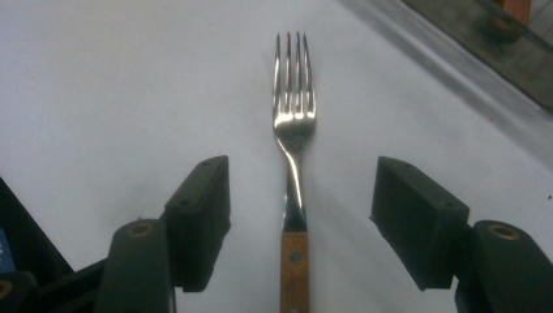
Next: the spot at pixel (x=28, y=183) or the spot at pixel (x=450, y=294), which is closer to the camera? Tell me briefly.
The spot at pixel (x=450, y=294) is nearer.
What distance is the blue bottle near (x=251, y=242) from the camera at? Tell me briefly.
I don't see the blue bottle anywhere in the frame.
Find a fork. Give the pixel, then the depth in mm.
(x=294, y=131), 160 mm
